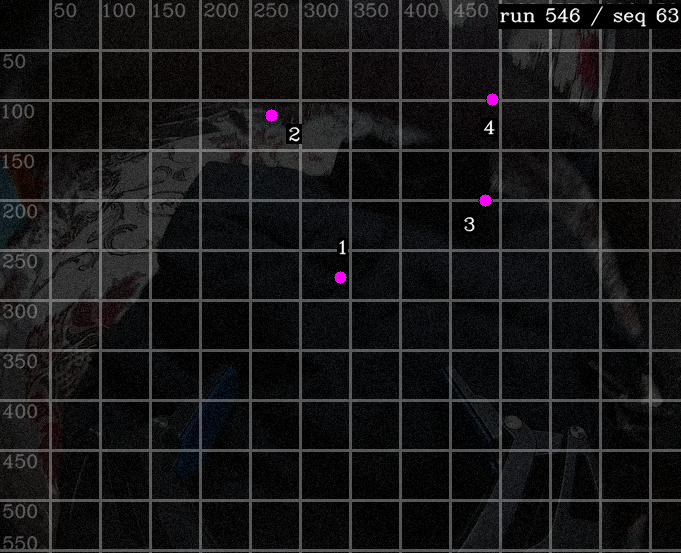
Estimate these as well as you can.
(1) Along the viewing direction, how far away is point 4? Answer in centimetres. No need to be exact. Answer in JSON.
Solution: {"estimate_cm": 69}
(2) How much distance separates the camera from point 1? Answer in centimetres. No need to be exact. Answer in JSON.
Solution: {"estimate_cm": 17}
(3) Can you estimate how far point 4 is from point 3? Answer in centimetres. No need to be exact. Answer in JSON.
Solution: {"estimate_cm": 92}
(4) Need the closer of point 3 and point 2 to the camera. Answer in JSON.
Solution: {"estimate": "point 3"}
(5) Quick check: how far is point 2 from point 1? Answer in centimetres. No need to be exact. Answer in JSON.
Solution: {"estimate_cm": 64}
